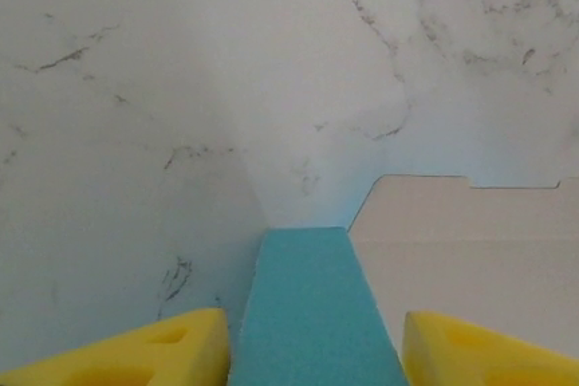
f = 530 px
the box at (495, 258) left/right from fingers: Right: 6.7 centimetres
fingers to the box at (495, 258) forward along the tool axis: 9.1 centimetres
